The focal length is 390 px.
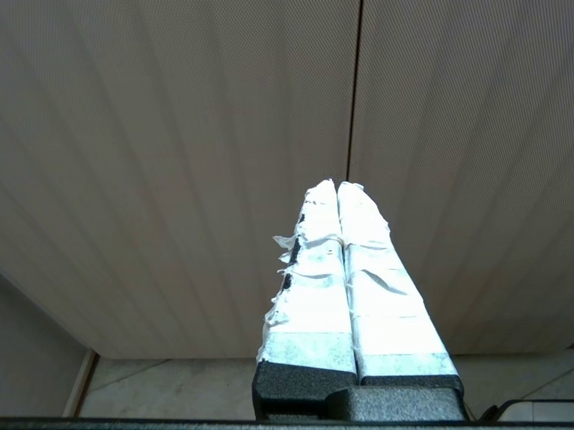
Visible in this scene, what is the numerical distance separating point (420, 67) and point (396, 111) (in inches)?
1.51

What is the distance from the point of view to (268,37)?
0.263 m

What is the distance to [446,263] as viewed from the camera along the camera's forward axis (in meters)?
0.467

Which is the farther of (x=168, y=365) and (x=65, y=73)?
(x=168, y=365)

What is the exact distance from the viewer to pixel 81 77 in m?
0.292

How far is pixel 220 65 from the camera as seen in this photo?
27.9 centimetres

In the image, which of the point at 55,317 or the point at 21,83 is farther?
the point at 55,317

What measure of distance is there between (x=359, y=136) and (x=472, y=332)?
1.530 ft

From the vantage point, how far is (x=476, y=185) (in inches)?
14.34

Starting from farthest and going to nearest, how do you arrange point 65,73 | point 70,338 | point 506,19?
point 70,338 > point 65,73 > point 506,19

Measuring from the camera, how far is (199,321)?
60.1 cm

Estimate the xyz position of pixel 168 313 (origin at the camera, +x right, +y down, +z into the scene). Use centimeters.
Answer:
(-17.4, 14.5, 58.1)

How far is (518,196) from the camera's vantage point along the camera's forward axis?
374 mm

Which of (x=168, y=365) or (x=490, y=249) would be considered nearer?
(x=490, y=249)

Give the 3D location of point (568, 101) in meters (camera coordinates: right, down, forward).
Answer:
(0.220, -0.089, 0.293)

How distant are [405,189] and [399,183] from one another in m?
0.011

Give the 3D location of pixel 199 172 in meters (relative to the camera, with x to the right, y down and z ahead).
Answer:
(-0.079, -0.038, 0.359)

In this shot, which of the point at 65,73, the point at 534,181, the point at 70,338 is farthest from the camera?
the point at 70,338

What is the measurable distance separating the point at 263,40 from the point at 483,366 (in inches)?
28.93

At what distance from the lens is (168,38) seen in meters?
0.266

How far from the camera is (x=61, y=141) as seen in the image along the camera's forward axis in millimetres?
338

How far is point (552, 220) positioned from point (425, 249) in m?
0.135

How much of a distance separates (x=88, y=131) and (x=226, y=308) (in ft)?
1.062
